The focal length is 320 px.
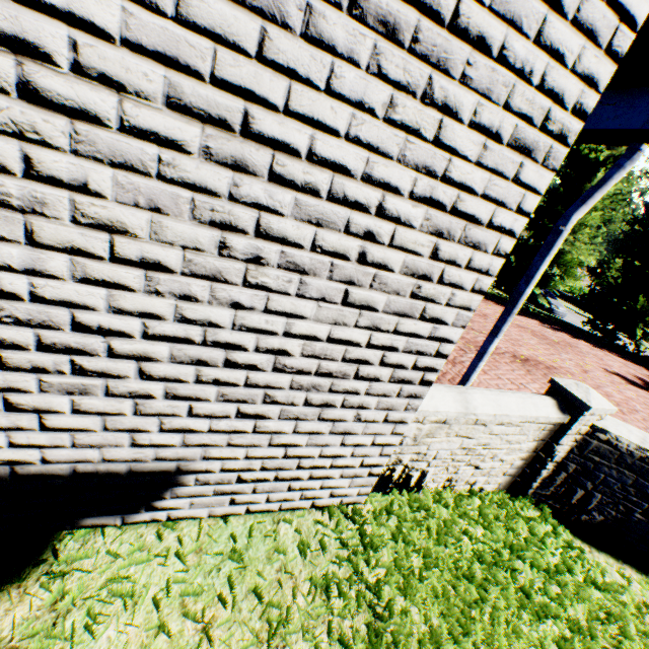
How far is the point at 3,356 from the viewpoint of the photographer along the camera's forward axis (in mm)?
1344

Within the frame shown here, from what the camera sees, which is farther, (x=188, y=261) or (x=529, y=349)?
(x=529, y=349)

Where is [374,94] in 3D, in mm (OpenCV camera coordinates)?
(194, -887, 1253)

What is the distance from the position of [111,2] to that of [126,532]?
265 centimetres

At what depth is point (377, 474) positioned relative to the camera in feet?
8.52

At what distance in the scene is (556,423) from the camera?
10.7 ft

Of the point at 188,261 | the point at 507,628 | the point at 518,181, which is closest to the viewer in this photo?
the point at 188,261

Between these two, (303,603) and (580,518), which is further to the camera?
(580,518)

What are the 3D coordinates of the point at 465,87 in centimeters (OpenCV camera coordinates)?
(58, -97, 133)

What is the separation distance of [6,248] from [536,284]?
2130 cm

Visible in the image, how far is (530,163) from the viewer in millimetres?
1598

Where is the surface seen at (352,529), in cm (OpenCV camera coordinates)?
(22, 161, 254)

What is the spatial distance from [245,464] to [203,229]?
151 centimetres

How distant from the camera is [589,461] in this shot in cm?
342

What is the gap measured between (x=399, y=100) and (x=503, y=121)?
529 millimetres

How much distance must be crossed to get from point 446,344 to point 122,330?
1.79 meters

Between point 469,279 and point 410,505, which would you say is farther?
point 410,505

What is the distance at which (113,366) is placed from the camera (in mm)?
1503

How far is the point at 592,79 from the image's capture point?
1.47 metres

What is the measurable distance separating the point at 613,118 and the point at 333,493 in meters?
3.49

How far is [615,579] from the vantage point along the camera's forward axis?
3227 mm

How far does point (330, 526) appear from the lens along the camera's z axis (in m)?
2.60

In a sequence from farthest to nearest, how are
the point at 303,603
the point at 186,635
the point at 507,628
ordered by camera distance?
the point at 507,628 → the point at 303,603 → the point at 186,635
